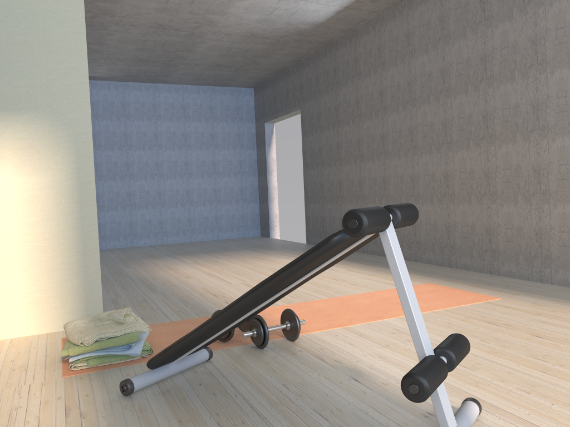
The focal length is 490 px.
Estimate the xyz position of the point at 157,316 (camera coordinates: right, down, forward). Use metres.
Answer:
(-0.87, 0.70, 3.36)

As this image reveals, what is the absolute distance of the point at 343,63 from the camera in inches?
249

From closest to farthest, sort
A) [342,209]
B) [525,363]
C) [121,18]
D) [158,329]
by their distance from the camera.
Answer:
[525,363], [158,329], [121,18], [342,209]

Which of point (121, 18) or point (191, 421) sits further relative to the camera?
point (121, 18)

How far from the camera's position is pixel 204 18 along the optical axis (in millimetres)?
5442

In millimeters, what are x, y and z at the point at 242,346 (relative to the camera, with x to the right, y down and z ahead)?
(-222, 705, 2610)

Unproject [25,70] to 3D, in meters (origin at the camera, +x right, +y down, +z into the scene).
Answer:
(-1.57, -0.86, 2.98)

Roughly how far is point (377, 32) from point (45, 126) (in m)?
3.94

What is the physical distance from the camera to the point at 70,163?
10.1ft

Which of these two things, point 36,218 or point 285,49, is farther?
point 285,49

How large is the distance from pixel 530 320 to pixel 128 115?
7.12 m

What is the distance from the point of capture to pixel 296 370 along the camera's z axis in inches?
87.9

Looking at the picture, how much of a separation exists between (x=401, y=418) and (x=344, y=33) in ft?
17.7

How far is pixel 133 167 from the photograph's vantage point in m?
8.32

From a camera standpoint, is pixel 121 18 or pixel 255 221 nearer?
pixel 121 18

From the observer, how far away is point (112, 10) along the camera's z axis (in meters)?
5.10

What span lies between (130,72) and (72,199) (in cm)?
508

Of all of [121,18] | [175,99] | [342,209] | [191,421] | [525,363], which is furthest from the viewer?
[175,99]

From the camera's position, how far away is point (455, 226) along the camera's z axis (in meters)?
4.71

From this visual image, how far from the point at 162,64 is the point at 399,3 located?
365cm

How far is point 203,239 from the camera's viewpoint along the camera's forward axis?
29.0ft

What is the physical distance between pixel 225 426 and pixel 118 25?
507cm

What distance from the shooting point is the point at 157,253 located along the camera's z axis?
7.14m
